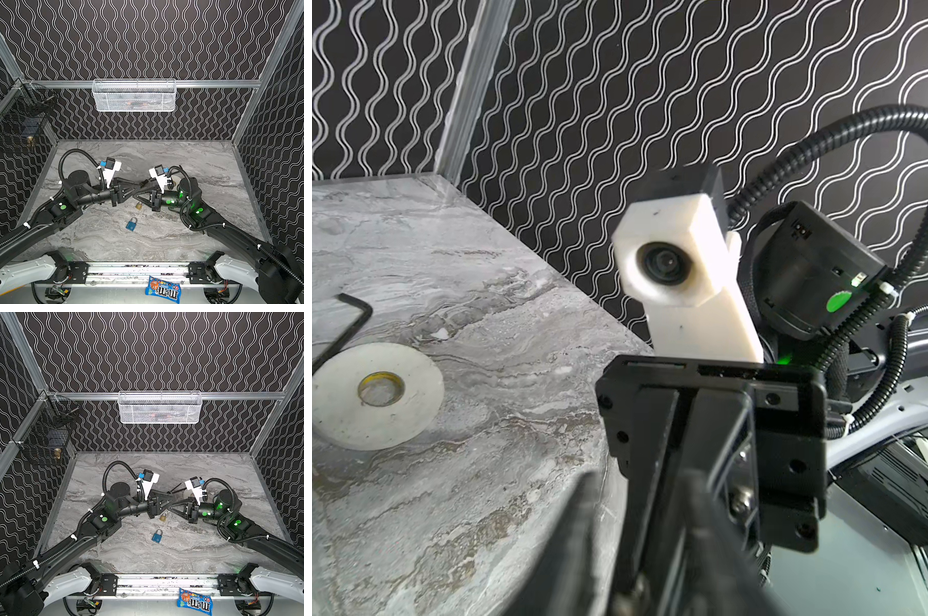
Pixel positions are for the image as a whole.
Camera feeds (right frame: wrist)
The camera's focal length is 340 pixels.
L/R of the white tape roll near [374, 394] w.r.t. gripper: left
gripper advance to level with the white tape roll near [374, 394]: 0.224 meters
